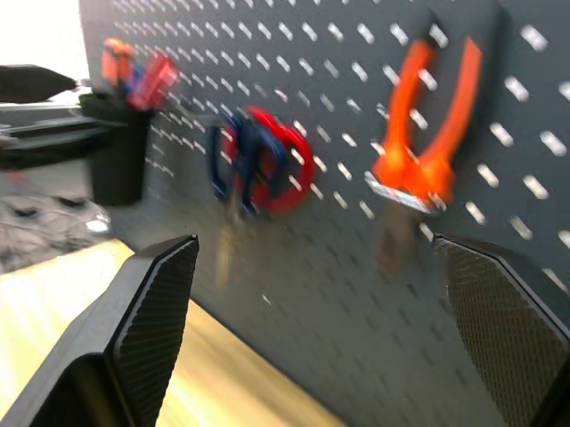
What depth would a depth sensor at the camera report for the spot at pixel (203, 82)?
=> around 12.4 in
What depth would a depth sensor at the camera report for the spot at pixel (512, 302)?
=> around 2.8 in
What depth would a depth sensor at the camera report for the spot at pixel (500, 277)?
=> around 2.9 in
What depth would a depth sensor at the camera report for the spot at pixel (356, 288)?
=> around 9.8 in
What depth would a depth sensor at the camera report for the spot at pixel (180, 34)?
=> around 12.5 in
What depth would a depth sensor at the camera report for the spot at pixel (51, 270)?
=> around 19.4 in
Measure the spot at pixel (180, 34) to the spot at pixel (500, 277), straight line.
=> around 13.1 in
